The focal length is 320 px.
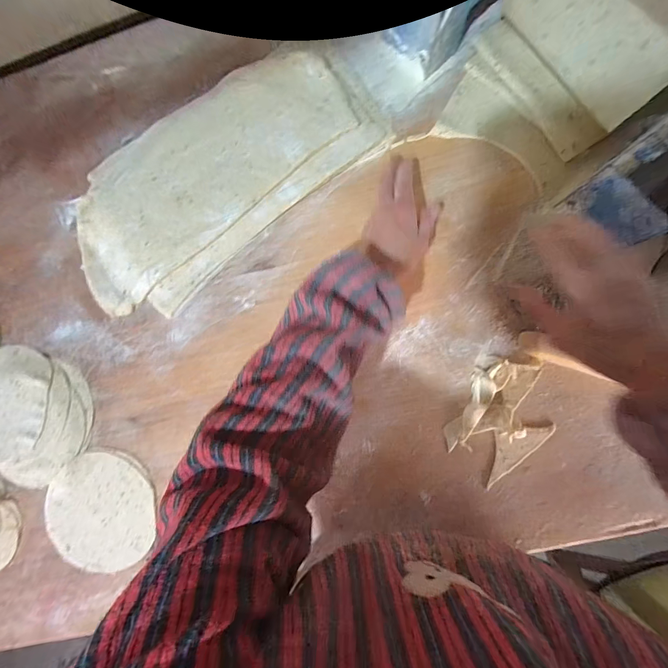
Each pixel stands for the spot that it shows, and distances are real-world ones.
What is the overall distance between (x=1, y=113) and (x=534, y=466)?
2.828ft

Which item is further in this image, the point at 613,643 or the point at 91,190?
the point at 91,190

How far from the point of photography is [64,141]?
0.451 meters

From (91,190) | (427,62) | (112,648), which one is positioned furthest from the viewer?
(91,190)

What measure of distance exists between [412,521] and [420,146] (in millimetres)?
472

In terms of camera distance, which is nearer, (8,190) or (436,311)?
(436,311)

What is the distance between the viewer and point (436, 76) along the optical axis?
1.308ft

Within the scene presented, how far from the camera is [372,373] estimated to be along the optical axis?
0.403 metres

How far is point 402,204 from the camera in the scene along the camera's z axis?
1.079ft

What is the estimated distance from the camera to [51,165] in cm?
45.3

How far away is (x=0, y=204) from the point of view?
0.454 meters

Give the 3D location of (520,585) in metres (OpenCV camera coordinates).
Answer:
(0.134, 0.181, 0.228)

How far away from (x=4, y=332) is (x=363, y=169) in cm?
55.3

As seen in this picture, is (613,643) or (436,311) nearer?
(613,643)

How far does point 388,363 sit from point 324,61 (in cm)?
38.6

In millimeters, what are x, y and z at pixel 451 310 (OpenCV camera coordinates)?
(146, -29, 396)

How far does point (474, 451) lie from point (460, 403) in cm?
5.9

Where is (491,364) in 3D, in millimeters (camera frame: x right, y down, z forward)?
(191, 37, 385)

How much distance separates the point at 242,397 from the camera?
0.790 ft

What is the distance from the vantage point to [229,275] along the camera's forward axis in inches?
16.72

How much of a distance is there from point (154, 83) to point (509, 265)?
53.6cm

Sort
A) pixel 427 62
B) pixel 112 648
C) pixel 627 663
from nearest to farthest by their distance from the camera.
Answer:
pixel 112 648 → pixel 627 663 → pixel 427 62

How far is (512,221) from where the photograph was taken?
387 millimetres
